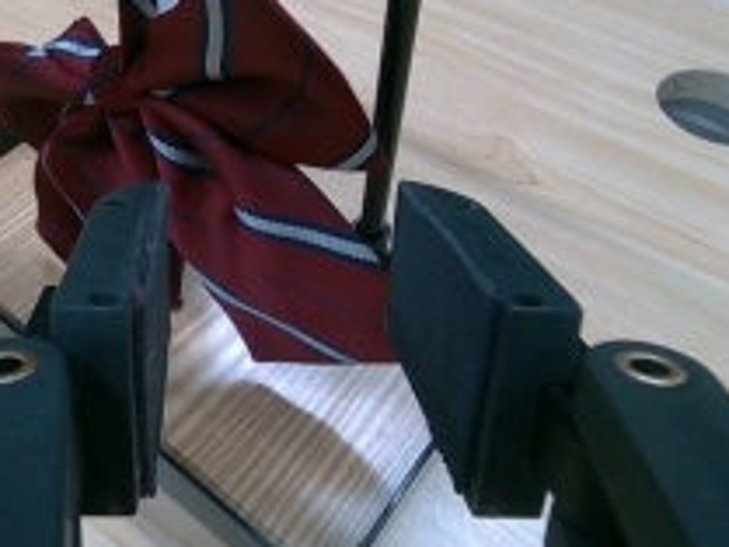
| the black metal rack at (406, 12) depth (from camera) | 0.18 m. |
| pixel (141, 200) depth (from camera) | 0.09 m. |
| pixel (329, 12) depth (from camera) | 0.37 m. |
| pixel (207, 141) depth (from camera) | 0.17 m. |
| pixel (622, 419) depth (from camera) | 0.07 m. |
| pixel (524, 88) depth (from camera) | 0.35 m. |
